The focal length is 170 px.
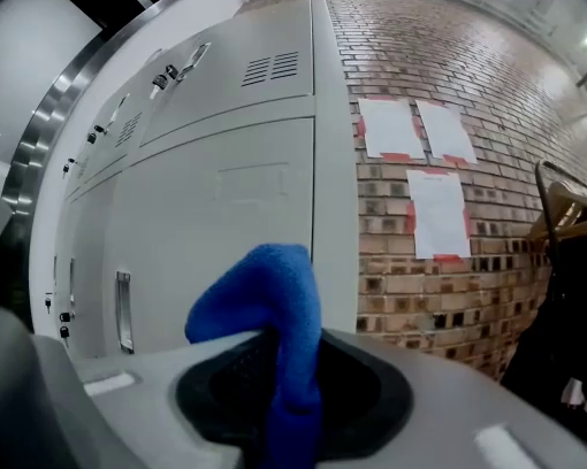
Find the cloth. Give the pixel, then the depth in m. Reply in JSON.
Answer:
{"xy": [298, 331], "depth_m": 0.089}

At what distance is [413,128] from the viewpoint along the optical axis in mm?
541

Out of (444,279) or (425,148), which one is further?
(425,148)

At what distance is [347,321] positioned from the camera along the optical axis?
0.337 ft

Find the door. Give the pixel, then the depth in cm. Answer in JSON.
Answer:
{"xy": [214, 225], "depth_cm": 14.1}

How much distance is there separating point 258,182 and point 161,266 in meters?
0.13

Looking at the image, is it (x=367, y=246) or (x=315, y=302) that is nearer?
(x=315, y=302)

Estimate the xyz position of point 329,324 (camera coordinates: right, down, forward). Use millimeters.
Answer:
(24, 60, 105)

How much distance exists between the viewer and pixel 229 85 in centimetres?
17.7

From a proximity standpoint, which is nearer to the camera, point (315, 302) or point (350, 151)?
point (315, 302)

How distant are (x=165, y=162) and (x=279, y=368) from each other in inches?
9.39

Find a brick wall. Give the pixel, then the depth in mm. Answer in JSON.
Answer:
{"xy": [457, 284], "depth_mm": 425}

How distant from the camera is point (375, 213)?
0.53m

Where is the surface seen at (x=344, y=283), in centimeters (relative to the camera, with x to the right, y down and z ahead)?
(3.3, 3.2, 10.7)

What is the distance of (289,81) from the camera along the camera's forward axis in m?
0.15

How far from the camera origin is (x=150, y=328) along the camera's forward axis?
5.69 inches

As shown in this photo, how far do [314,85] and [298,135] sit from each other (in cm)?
7.0

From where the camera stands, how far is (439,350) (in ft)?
1.31

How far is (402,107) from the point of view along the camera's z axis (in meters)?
0.56

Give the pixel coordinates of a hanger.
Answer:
(581,227)

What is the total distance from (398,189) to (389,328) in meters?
0.45
